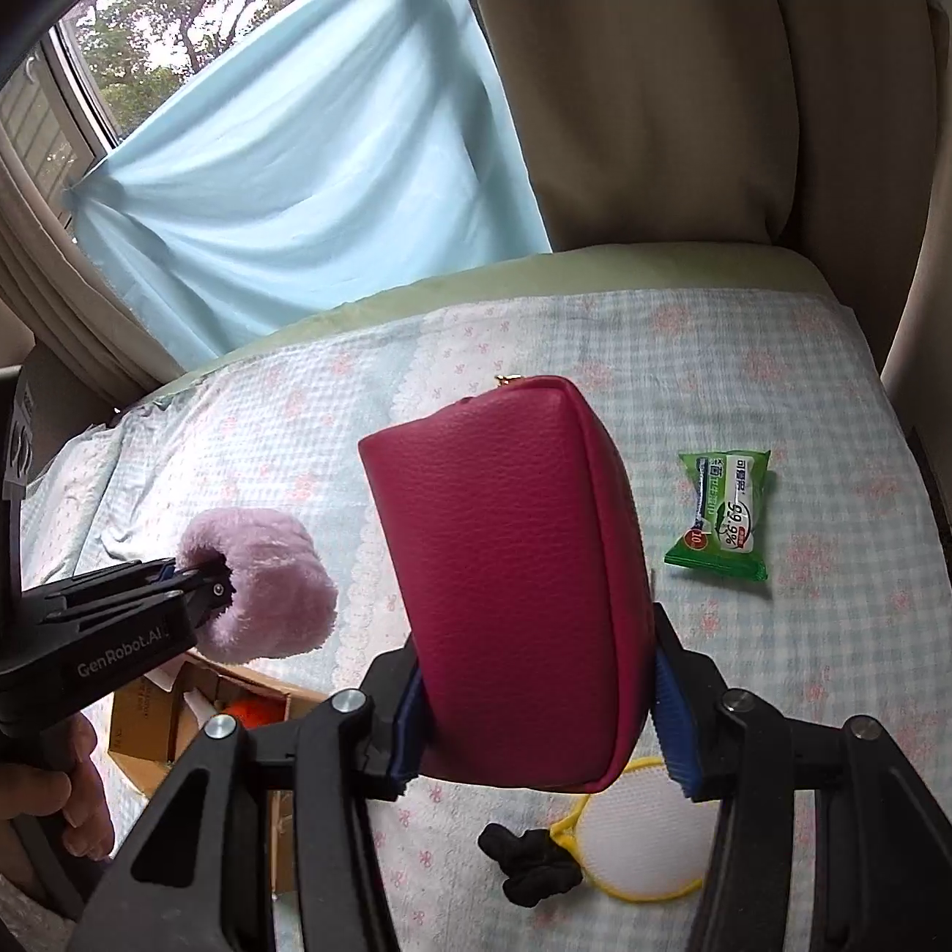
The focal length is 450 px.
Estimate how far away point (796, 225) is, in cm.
47.6
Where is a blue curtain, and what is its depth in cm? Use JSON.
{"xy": [305, 169], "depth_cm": 62.5}
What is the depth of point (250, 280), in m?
0.869
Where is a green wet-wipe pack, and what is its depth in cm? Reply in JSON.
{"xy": [722, 517], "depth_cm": 29.9}
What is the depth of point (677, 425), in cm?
39.2
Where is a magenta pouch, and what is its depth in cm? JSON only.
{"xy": [524, 579], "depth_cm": 8.7}
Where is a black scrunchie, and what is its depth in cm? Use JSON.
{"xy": [532, 865], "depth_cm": 22.3}
